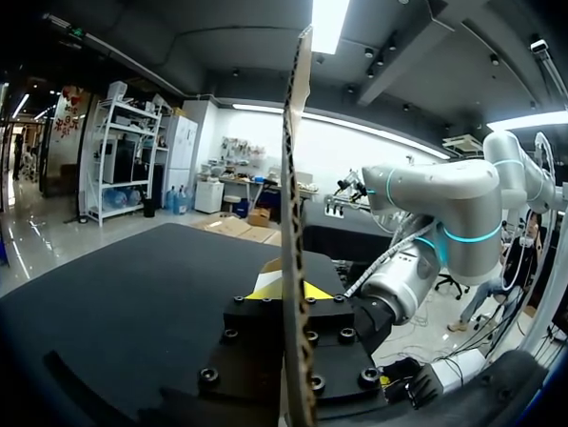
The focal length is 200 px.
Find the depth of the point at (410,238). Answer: 28.1 cm
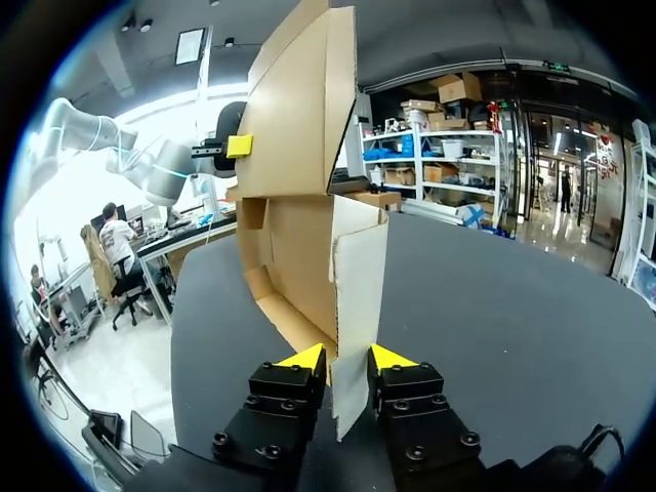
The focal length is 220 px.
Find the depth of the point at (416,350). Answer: 19.2 cm
